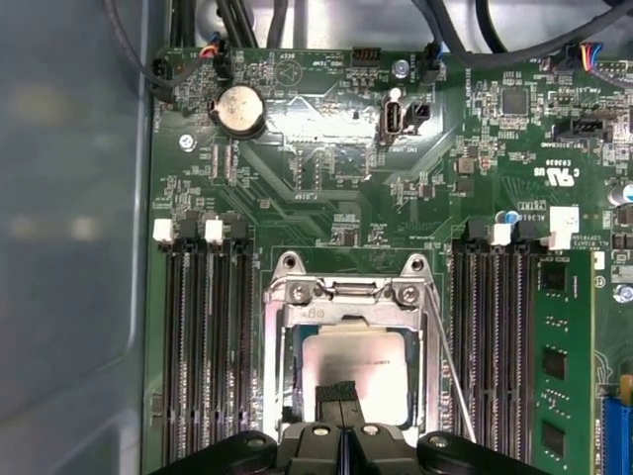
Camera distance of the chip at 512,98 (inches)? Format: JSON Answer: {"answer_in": 6.9}
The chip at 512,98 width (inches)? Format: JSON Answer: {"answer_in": 0.5}
